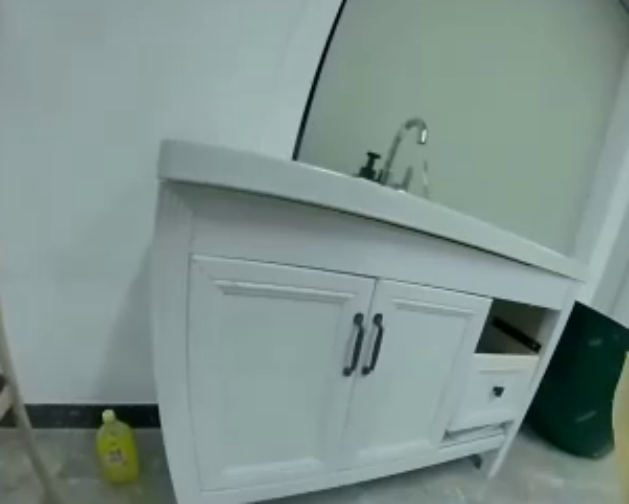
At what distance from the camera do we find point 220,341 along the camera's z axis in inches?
19.76

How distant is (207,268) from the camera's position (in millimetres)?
480

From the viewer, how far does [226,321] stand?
1.643 feet

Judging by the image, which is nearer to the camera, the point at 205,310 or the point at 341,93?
the point at 205,310

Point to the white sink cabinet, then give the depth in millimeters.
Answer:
(331, 373), 560 millimeters

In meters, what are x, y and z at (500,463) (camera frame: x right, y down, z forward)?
(0.593, 0.707, 0.768)

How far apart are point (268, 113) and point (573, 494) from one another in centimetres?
161.4

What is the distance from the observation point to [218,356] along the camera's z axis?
50.4 cm

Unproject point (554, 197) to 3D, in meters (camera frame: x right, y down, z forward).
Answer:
(1.211, -0.372, 1.382)

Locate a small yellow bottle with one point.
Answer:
(118, 444)

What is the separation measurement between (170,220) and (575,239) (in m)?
1.969

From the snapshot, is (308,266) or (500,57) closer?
(308,266)

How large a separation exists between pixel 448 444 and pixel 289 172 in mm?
753

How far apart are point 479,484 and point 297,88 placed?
134.8 centimetres

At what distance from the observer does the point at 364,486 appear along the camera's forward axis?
0.753m

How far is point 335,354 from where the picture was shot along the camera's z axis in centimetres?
55.5

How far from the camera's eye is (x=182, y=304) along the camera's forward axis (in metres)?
0.479

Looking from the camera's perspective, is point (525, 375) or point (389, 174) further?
point (389, 174)

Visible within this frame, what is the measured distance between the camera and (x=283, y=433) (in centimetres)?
55.5
